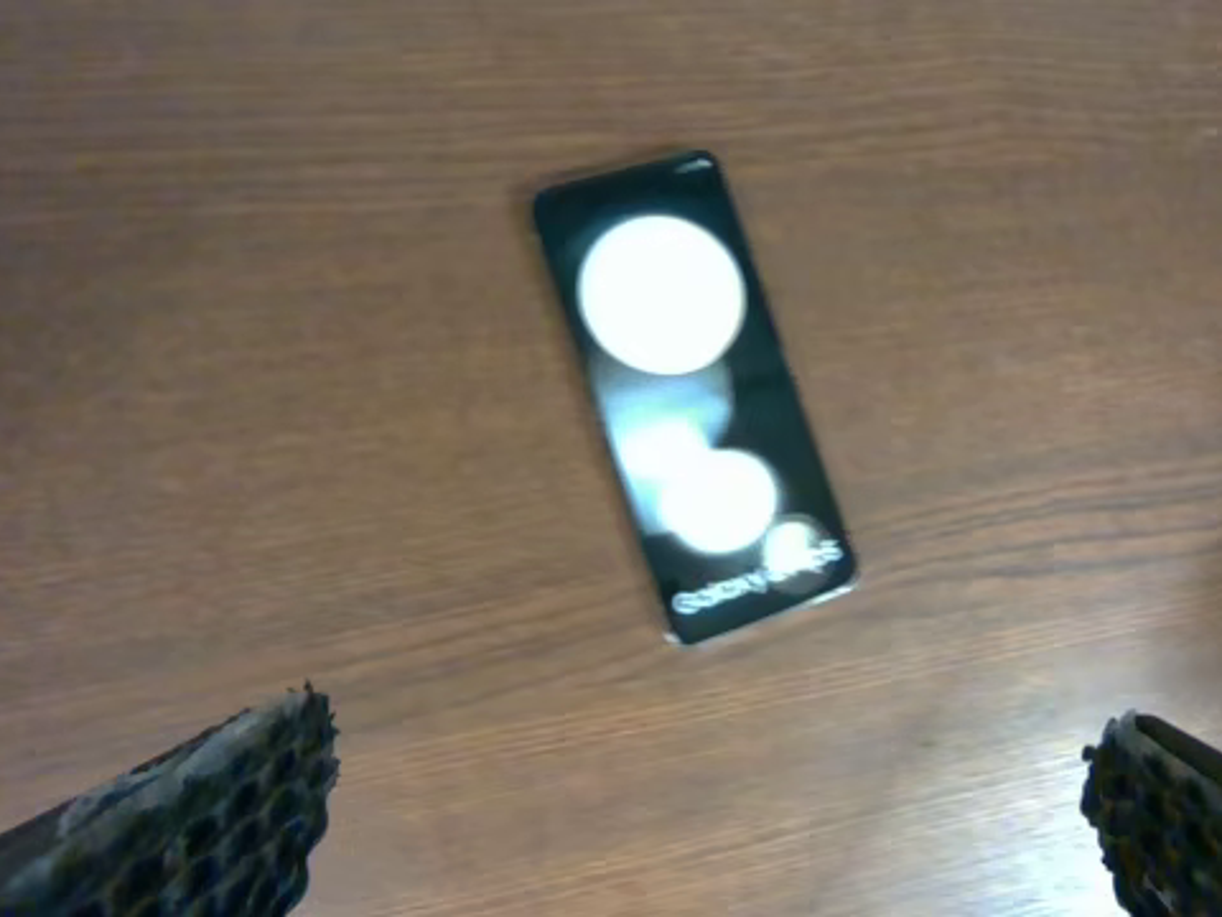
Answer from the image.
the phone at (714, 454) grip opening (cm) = 6.8
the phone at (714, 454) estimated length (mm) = 161
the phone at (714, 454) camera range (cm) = 28.5
